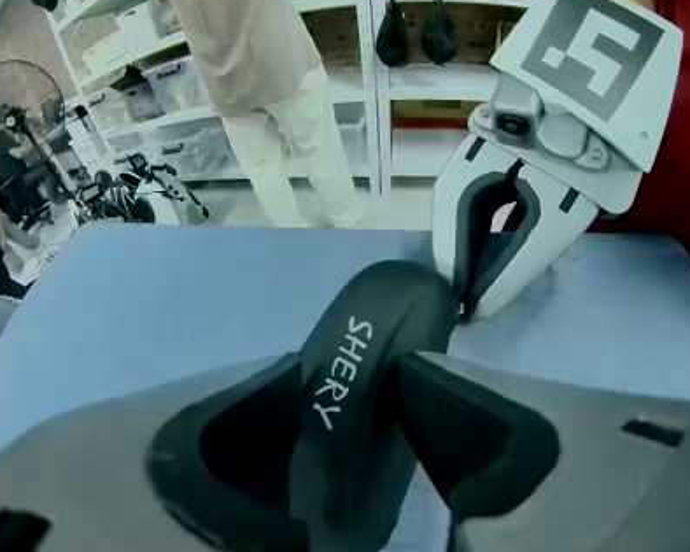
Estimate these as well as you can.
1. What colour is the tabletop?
The tabletop is blue.
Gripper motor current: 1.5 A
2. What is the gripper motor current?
The gripper motor current is 1.5 A.
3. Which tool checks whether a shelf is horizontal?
A spirit level.
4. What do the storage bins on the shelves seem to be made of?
They seem to be made of translucent plastic.
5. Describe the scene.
A gripper holds a dark, rounded object with handwritten lettering over a table, and a second gripper with a square marker on it reaches in from the right. Behind the table, a person in light trousers stands in front of white shelves holding storage bins. A bicycle and other clutter are visible on the left.
6. State how much farther from the camera the surface at (571, 311) is than the case seen at (345, 377).
0.051 metres
